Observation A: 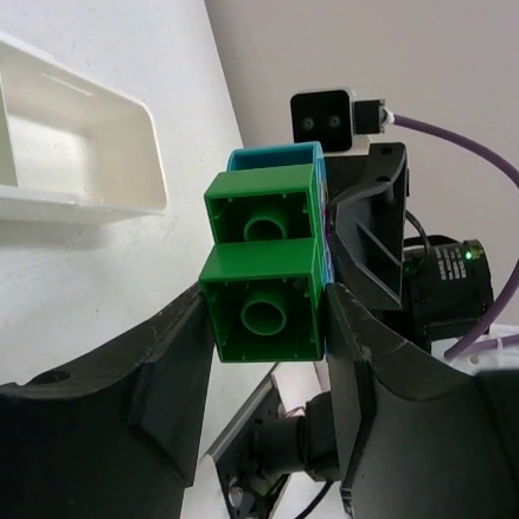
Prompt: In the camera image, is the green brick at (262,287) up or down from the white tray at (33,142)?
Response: down

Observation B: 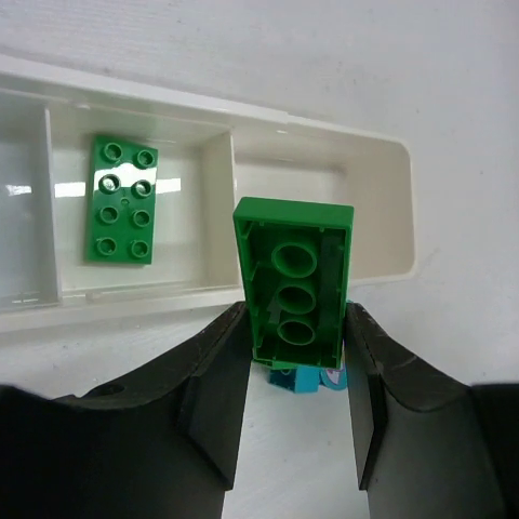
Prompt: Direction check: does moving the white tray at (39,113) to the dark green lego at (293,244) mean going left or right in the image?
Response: right

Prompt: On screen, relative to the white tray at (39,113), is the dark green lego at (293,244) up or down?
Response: down

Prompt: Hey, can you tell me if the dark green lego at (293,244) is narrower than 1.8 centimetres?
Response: no

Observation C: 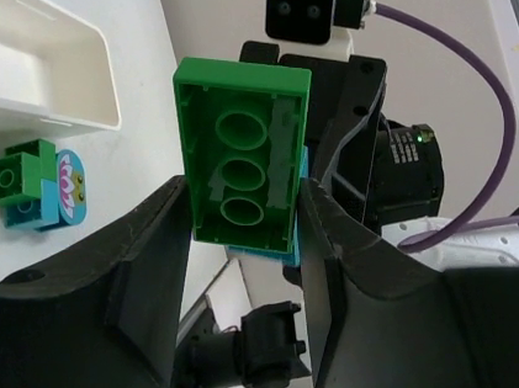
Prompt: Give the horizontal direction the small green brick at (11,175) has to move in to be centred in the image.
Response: right

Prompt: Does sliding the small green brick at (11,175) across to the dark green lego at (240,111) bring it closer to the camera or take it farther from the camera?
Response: closer

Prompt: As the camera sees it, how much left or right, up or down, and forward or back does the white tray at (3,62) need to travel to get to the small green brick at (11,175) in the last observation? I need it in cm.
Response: 3.0 centimetres to the right, then 8.8 centimetres down, then 4.3 centimetres back

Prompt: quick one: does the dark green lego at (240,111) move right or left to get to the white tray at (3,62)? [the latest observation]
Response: left

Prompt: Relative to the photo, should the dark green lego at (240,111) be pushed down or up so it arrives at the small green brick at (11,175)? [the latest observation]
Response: down

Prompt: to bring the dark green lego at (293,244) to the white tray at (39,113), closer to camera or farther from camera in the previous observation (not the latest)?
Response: farther

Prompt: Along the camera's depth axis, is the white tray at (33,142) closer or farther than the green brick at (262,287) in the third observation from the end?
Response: farther

